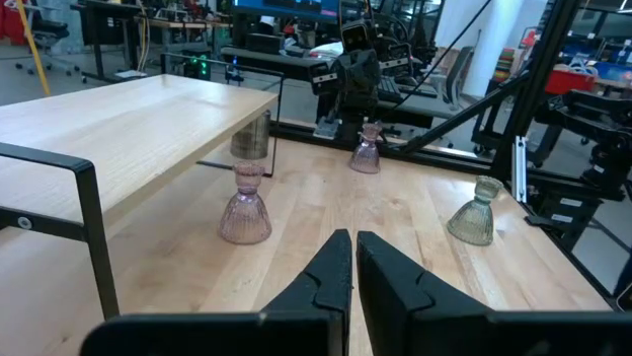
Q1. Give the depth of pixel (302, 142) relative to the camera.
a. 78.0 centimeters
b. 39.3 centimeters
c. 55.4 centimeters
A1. a. 78.0 centimeters

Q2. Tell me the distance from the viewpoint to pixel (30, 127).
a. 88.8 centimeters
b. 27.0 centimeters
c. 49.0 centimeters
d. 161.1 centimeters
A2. b. 27.0 centimeters

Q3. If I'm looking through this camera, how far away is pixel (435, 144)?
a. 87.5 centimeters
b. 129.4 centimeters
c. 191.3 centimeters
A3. a. 87.5 centimeters

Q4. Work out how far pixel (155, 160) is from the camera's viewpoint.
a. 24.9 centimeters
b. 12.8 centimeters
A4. a. 24.9 centimeters

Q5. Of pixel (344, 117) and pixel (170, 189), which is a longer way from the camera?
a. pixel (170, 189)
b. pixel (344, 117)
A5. b. pixel (344, 117)

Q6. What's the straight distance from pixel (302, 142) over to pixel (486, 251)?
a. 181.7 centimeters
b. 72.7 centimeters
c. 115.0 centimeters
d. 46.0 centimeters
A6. d. 46.0 centimeters

